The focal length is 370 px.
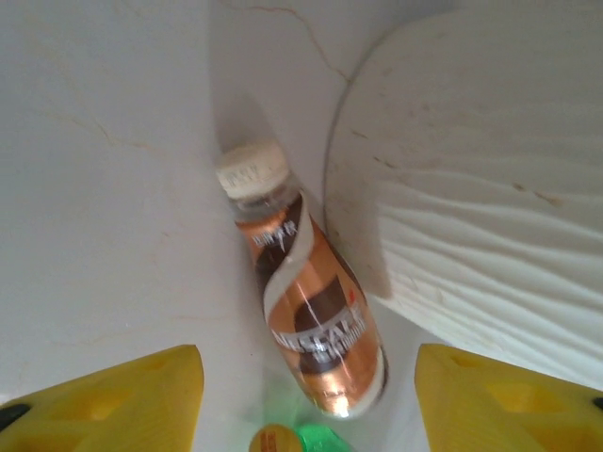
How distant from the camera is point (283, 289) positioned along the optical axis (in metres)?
0.182

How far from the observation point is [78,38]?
0.430ft

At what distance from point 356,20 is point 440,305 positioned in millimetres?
170

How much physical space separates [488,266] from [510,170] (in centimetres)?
4.1

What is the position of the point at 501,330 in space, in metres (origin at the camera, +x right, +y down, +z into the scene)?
(0.090, 0.048, 0.166)

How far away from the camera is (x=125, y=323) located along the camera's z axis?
0.169 m

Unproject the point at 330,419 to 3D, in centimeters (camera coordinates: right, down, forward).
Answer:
(2.3, 16.2, 30.7)

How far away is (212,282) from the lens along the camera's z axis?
7.67 inches

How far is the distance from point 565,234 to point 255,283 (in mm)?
150

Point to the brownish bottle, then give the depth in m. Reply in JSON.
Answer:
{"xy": [307, 310], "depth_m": 0.182}

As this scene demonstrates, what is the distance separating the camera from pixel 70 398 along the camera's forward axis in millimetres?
67

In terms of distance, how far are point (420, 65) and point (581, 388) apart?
6.73 inches

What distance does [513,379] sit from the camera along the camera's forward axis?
0.070 m

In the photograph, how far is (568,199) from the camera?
0.428 feet

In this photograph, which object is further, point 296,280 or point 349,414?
point 349,414

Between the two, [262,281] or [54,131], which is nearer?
[54,131]

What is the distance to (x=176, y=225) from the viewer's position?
0.174 metres

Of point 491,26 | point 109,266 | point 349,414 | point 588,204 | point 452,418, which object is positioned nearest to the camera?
point 452,418
